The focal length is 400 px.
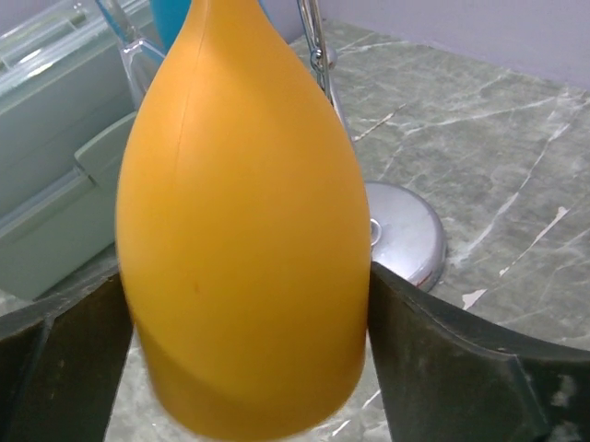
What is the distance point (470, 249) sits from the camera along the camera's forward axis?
1.221 feet

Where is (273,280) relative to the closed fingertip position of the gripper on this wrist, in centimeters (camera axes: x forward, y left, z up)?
(-4.9, -1.1, 0.3)

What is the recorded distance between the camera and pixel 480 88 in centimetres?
50.3

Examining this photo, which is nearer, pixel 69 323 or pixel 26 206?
pixel 69 323

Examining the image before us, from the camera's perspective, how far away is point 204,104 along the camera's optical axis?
0.09m

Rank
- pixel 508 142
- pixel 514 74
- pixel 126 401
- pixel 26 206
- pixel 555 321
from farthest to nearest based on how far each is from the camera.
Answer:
pixel 514 74, pixel 508 142, pixel 26 206, pixel 126 401, pixel 555 321

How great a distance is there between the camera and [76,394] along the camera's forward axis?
0.10m

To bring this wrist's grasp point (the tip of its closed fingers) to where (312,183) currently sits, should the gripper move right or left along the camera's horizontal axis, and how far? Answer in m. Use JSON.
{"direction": "right", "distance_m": 0.021}

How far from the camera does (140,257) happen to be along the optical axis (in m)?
0.10

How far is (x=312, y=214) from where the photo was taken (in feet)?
0.33

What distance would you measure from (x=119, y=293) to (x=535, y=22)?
1.740 feet

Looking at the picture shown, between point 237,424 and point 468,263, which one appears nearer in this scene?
point 237,424

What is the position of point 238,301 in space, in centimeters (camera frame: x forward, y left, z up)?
(9.9, 1.4, -2.0)

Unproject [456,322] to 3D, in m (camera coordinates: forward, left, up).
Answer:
(0.091, -0.035, -0.022)

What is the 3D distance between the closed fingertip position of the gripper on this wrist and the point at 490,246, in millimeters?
291

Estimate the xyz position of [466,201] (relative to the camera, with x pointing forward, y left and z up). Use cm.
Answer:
(40.5, -16.8, 2.0)

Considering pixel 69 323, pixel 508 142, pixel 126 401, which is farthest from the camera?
pixel 508 142

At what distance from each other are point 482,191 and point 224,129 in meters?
0.37

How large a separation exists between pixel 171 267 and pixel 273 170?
0.04 m

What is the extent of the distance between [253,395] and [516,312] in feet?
0.95

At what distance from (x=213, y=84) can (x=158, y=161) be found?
0.02 metres

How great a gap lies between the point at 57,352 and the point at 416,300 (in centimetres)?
8.8

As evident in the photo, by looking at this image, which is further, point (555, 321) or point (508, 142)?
point (508, 142)

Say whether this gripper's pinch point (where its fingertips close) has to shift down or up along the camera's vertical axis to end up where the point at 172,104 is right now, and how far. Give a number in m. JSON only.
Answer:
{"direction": "up", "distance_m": 0.046}

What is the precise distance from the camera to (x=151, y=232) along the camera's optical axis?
9.7cm

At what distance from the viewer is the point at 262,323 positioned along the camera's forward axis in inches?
4.02

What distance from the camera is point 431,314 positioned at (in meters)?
0.10
